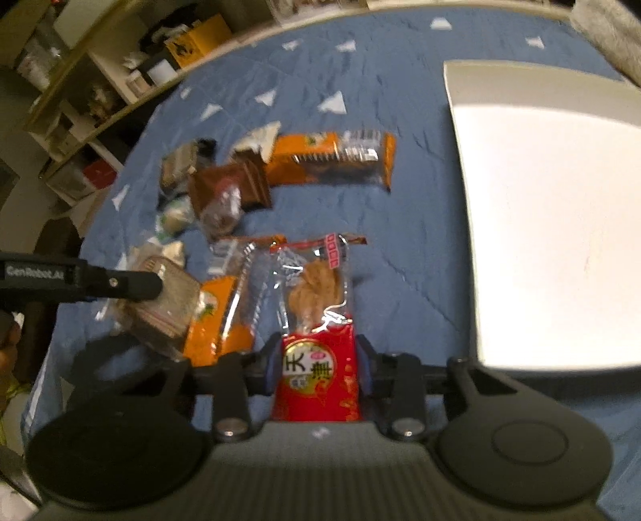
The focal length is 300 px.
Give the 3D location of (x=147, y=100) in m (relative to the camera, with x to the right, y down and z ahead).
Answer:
(-0.517, -0.514, 0.672)

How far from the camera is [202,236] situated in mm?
278

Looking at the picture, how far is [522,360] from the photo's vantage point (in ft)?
0.474

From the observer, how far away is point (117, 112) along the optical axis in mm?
711

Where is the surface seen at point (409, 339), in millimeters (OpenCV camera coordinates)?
(56, 42, 179)

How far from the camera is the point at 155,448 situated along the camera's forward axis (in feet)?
0.147

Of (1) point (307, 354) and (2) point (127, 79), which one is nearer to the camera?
(1) point (307, 354)

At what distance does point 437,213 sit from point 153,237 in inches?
11.37

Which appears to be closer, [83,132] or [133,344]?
[133,344]

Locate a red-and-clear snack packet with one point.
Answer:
[314, 317]

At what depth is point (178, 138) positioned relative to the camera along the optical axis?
37.4 cm

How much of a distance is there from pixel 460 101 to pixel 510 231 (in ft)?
0.530

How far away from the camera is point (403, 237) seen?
0.215 m

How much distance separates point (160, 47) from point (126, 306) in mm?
846

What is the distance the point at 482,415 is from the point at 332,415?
77 mm

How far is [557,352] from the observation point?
137 mm

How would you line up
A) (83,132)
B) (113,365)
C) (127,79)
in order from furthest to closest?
(83,132) → (127,79) → (113,365)

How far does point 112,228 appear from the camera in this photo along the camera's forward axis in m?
0.329

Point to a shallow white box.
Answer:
(465,158)
